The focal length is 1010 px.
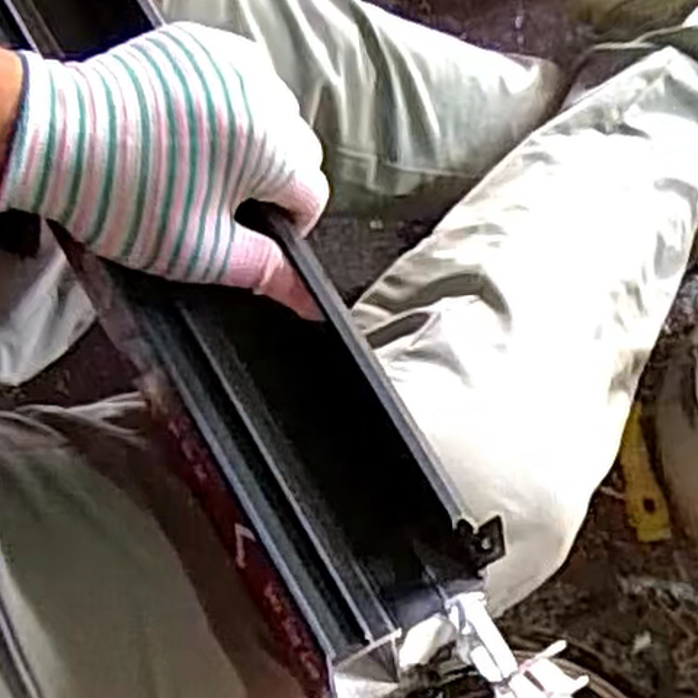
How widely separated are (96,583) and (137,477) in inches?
1.98

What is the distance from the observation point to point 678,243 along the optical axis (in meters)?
0.658

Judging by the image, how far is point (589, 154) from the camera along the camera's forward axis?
64.7 centimetres

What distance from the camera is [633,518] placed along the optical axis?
788 millimetres

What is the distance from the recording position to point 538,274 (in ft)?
1.827

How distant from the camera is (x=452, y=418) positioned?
0.458 metres

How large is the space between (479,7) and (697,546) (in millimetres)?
513

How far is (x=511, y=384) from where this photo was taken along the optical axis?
48.5cm

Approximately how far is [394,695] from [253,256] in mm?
191

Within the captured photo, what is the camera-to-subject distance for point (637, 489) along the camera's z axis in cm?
80.2

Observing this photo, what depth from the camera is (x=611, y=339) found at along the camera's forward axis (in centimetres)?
55.9

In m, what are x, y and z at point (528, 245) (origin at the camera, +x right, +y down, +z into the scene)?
(0.100, -0.057, 0.574)

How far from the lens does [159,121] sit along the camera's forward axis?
0.396 metres

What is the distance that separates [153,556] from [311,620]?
7.7 cm

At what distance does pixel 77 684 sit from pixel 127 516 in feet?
0.235

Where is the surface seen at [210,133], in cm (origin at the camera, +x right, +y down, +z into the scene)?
(-5.6, -8.5, 39.9)

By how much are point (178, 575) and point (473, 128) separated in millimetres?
405

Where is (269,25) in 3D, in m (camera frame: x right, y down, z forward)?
(-0.045, -0.179, 0.564)
